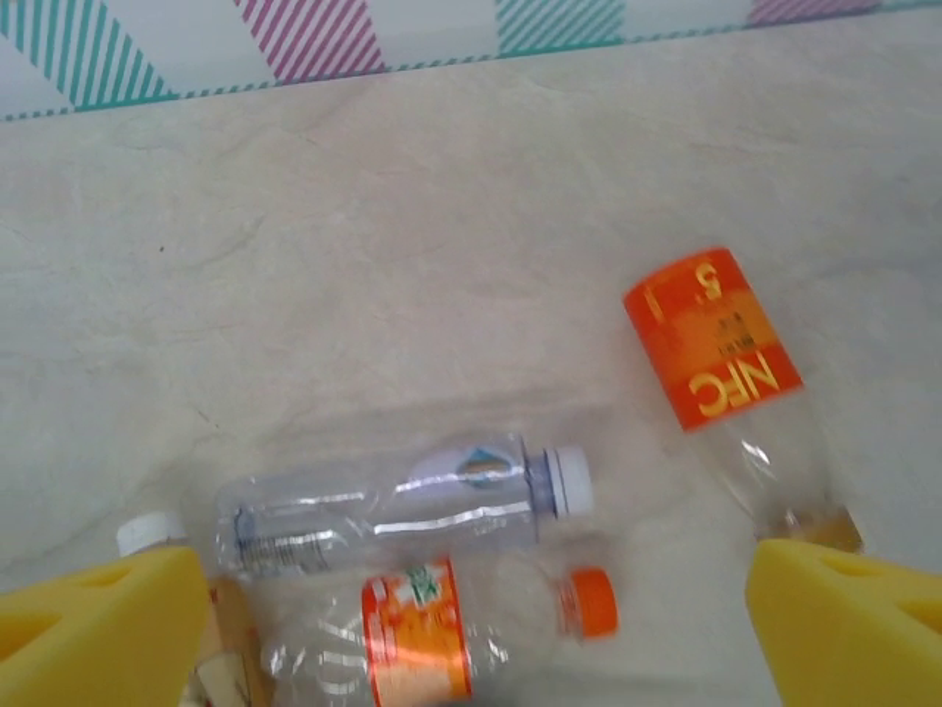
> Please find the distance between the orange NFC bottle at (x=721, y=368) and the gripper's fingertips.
20.8 cm
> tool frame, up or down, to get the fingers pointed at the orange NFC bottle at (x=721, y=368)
down
